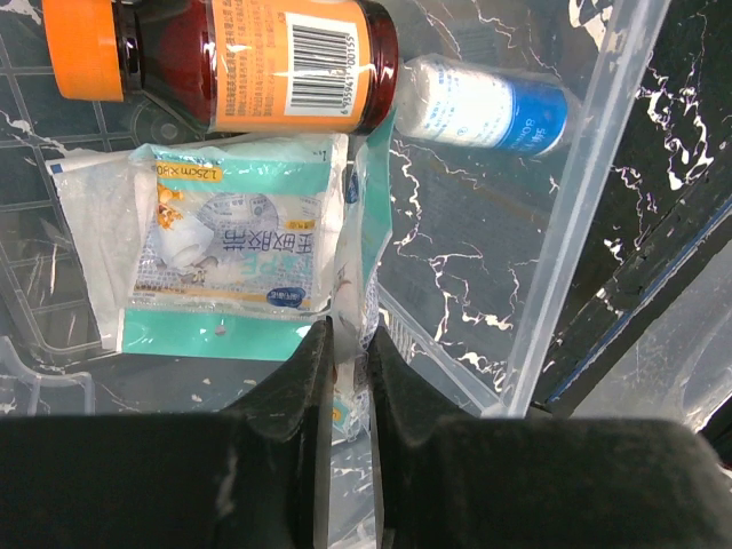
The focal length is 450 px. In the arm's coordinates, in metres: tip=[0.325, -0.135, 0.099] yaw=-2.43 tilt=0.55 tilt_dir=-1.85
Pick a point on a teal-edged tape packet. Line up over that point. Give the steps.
Teal-edged tape packet: at (229, 246)
Going straight down, the gripper lands at: (302, 268)
Gap right in the picture ≈ -0.026 m
Gap up in the picture ≈ 0.012 m
Picture right, in the arm's axes = (cos(yaw), sin(yaw)) = (cos(-2.43), sin(-2.43)) = (-0.757, -0.653)
Picture up, in the arm's axes = (-sin(yaw), cos(yaw)) = (0.653, -0.757)
Move = gap right · picture right + gap up · picture up = -0.026 · (-0.757, -0.653) + 0.012 · (0.653, -0.757) = (0.028, 0.008) m
Goal = tip + move = (0.325, -0.135) + (0.028, 0.008) = (0.353, -0.127) m
Length of the move = √(0.028² + 0.008²) = 0.029 m
Lined up already (within 0.02 m)? 0.029 ≥ 0.02, so no
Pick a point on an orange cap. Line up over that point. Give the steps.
Orange cap: at (84, 49)
Going straight down, the gripper lands at: (302, 268)
Gap right in the picture ≈ -0.056 m
Gap up in the picture ≈ 0.084 m
Picture right, in the arm's axes = (cos(yaw), sin(yaw)) = (cos(-2.43), sin(-2.43)) = (-0.757, -0.653)
Picture up, in the arm's axes = (-sin(yaw), cos(yaw)) = (0.653, -0.757)
Move = gap right · picture right + gap up · picture up = -0.056 · (-0.757, -0.653) + 0.084 · (0.653, -0.757) = (0.097, -0.027) m
Goal = tip + move = (0.325, -0.135) + (0.097, -0.027) = (0.422, -0.162) m
Length of the move = √(0.097² + (-0.027)²) = 0.101 m
Lined up already (within 0.02 m)? 0.101 ≥ 0.02, so no
